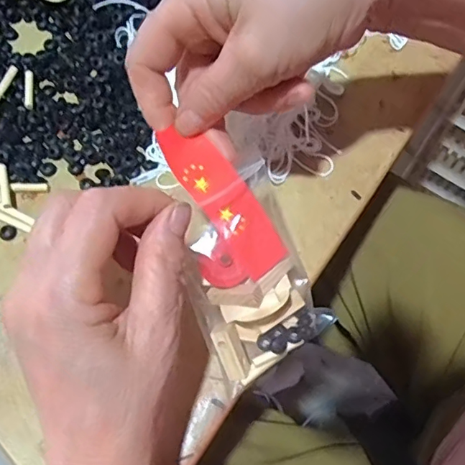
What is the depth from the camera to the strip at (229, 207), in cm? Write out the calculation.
Edge pixels: (171, 125), (227, 288)
Physical span across the line of sight ≈ 8.9 cm
Span in pixels = √((227 - 171)² + (288 - 125)²) = 172 px
Focal length ≈ 510 px
Distance = focal length · physical span / span in pixels = 510 · 8.9 / 172 = 26.4 cm
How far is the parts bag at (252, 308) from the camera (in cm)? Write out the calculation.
Edge pixels: (243, 168), (319, 333)
Physical span across the line of sight ≈ 9.8 cm
Span in pixels = √((319 - 243)² + (333 - 168)²) = 182 px
Distance = focal length · physical span / span in pixels = 510 · 9.8 / 182 = 27.5 cm
